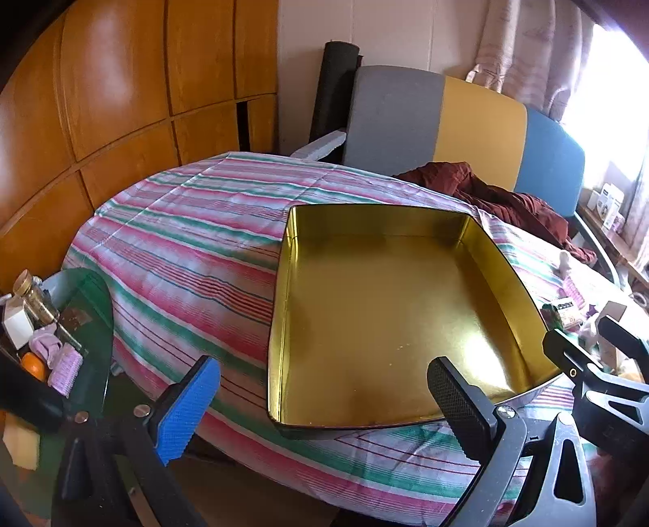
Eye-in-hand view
[request] please estimate depth for the spot at (459, 159)
[reply] 0.811 m
[request] Estimate how far from the lens the spot at (337, 250) is.
[reply] 0.340 m
[request] In terms of distance from the camera, does the spot at (256, 91) exceed the spot at (342, 412)?
[reply] yes
[request] Kindly provide the distance between the spot at (337, 250) and the spot at (130, 178).
[reply] 0.734 m
